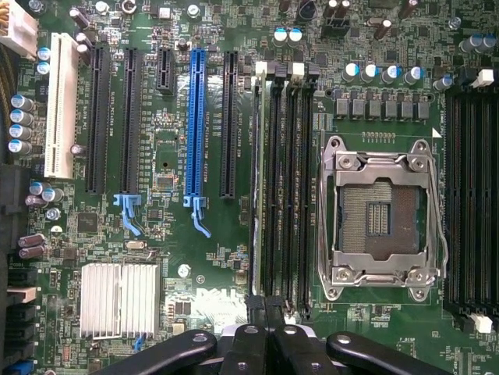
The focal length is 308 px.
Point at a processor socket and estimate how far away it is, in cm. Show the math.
Location: (380, 214)
Edge pixels: (381, 286), (383, 153)
Span in the image = sqrt((383 - 381)**2 + (286 - 153)**2) = 133 px
Physical span ~ 8.4 cm
Distance = focal length * physical span / span in the image = 308 * 8.4 / 133 = 19.5 cm
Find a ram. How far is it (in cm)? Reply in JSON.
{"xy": [255, 187], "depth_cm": 19.2}
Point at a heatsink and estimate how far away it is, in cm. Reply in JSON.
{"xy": [118, 298], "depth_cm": 18.3}
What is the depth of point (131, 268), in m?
0.186
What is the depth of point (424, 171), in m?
0.195
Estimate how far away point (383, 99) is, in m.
0.201
